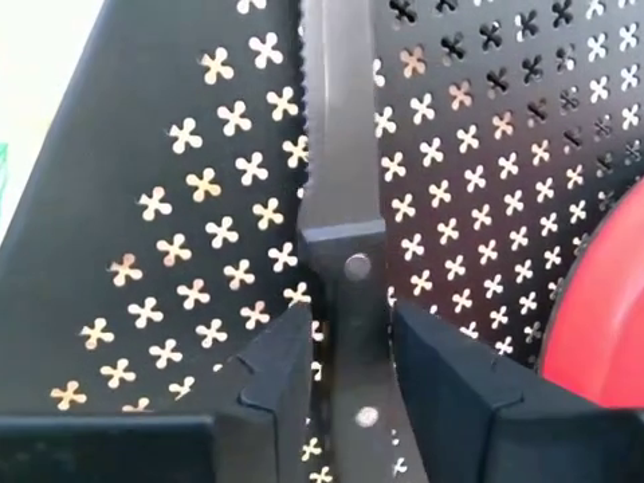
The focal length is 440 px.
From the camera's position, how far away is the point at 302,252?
0.323ft

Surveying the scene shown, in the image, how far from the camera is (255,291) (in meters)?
0.104

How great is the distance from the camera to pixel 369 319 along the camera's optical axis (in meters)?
0.100

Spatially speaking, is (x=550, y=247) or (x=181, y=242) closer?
(x=181, y=242)

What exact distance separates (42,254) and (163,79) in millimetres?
43

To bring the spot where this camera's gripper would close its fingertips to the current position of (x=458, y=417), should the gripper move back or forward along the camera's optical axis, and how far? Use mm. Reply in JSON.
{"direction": "back", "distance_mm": 40}

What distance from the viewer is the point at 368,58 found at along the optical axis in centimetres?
9.0

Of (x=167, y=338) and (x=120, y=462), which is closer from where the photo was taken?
(x=120, y=462)

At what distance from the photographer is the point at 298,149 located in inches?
3.89

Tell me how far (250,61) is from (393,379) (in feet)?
0.261

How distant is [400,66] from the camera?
0.325 feet

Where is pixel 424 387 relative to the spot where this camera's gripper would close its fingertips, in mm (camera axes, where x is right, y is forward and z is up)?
(10, -27, -9)

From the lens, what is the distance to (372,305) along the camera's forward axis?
99 mm

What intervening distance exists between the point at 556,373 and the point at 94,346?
114mm

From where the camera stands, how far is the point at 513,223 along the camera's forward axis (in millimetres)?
121

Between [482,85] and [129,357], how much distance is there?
106 mm

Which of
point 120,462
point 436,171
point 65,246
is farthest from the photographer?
point 436,171

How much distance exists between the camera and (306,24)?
0.089m

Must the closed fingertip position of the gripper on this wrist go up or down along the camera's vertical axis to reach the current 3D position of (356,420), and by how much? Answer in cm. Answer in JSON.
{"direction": "down", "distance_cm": 2.5}

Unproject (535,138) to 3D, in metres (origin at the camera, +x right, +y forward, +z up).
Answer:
(0.058, 0.117, 0.028)

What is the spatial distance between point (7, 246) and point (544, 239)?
134 millimetres

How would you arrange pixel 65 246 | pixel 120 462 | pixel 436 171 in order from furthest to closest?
pixel 436 171 > pixel 65 246 > pixel 120 462

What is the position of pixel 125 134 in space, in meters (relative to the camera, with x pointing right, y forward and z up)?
(-0.040, 0.087, 0.021)

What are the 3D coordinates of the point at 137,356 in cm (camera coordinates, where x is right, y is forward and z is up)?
(-4.2, 9.8, -2.6)

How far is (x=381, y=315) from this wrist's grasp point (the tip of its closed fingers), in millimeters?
10

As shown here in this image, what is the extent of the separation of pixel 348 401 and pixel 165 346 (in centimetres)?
4.5

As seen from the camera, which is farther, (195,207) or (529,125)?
(529,125)
